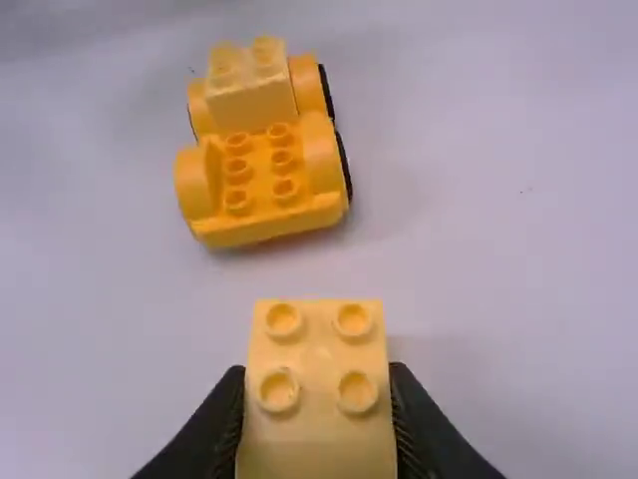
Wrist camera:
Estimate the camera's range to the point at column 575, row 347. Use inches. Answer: 4 in.
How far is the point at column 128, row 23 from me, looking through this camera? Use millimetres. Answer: 312 mm.
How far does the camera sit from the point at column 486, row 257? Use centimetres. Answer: 13 cm.
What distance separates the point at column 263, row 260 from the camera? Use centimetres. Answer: 14 cm.
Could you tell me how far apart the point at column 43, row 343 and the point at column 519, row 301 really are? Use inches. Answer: 6 in.
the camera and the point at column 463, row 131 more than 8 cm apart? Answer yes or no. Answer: Yes.
